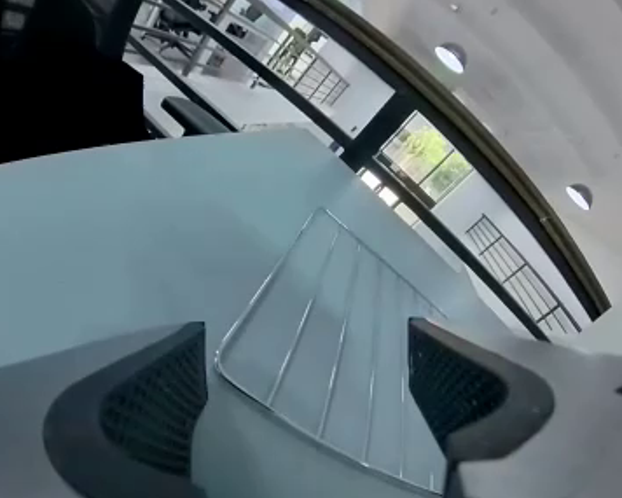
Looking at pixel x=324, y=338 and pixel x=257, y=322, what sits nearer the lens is pixel x=257, y=322.
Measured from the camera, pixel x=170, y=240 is 145 mm away.
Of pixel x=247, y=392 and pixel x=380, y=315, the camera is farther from pixel x=380, y=315.
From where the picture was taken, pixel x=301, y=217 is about 258 mm away.
